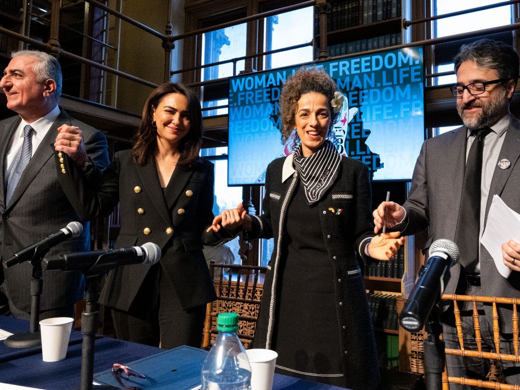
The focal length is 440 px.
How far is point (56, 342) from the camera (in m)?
1.022
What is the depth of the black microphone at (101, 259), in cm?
76.8
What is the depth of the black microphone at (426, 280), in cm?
58.5
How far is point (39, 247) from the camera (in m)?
1.008
